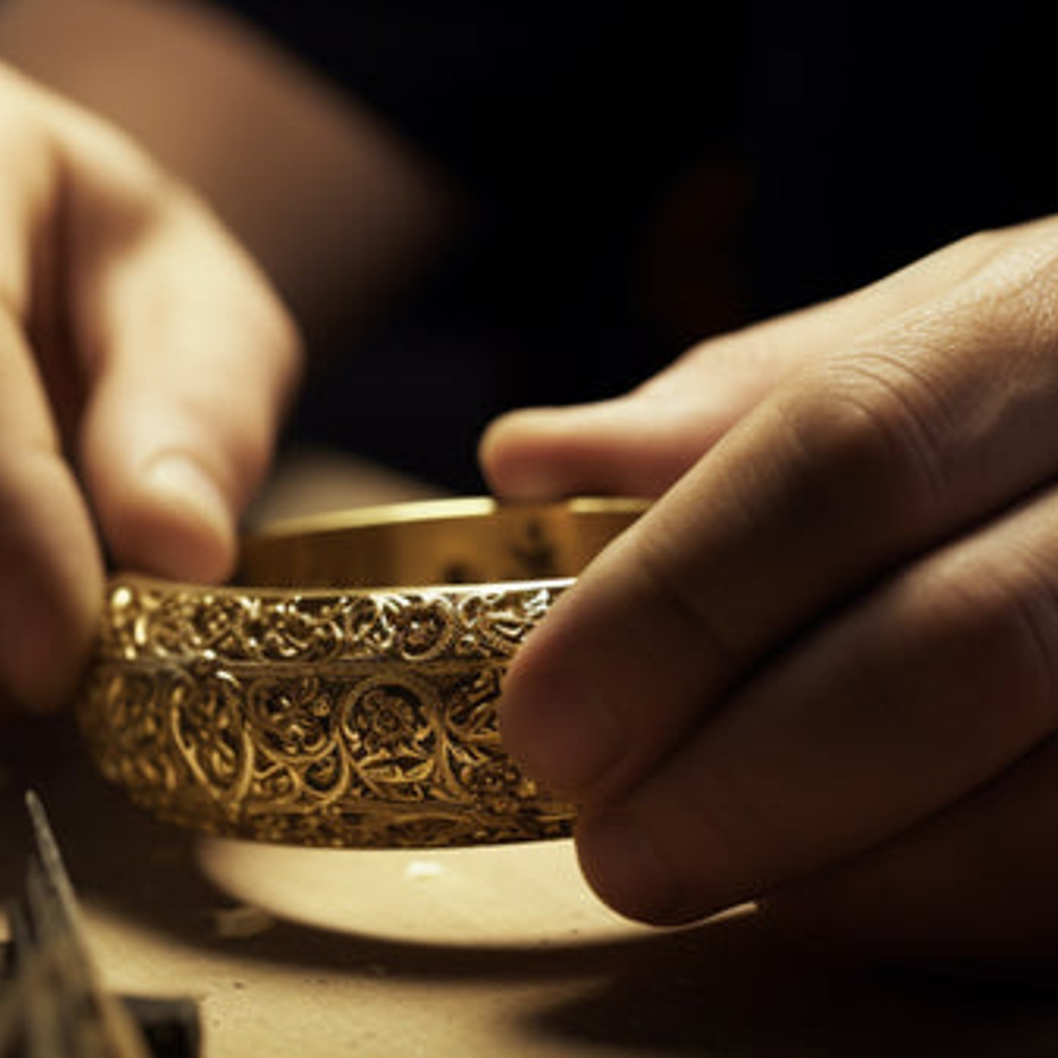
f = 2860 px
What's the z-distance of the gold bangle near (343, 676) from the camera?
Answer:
approx. 28.3 cm
